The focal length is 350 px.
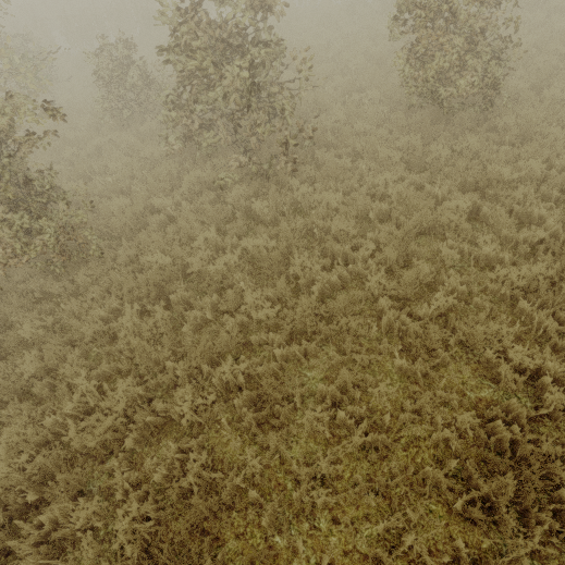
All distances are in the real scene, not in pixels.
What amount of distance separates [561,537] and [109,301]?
6950 mm

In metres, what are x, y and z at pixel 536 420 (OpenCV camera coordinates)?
(3.15, 1.71, 4.14)

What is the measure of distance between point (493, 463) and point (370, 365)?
1844 mm

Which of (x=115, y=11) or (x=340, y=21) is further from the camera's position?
(x=115, y=11)

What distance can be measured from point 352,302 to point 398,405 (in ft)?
6.08

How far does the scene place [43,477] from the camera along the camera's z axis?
4913 millimetres

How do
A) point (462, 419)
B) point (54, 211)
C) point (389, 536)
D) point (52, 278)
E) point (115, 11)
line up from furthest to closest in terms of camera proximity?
1. point (115, 11)
2. point (52, 278)
3. point (54, 211)
4. point (462, 419)
5. point (389, 536)

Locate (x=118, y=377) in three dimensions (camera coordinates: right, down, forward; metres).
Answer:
(-2.64, 1.53, 5.76)

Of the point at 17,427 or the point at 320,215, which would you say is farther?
the point at 320,215

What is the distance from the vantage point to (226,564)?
3.86m

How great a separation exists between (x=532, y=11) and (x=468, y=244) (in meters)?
13.2

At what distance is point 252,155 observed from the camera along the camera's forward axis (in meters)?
8.99

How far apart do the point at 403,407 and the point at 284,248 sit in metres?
3.33

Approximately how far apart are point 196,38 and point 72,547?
860 centimetres

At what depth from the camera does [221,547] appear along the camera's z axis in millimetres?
3978

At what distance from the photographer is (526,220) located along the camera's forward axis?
6.20 m

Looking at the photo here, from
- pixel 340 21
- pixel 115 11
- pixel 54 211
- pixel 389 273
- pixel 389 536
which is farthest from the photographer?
pixel 115 11

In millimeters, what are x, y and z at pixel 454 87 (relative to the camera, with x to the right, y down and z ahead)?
(3697, -4166, 7308)

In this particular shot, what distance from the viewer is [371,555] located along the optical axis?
3.59 m

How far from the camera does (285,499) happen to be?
4.15 meters

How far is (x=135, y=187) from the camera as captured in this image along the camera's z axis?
891 cm

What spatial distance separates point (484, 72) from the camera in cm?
746

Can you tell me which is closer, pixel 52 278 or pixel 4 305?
pixel 4 305
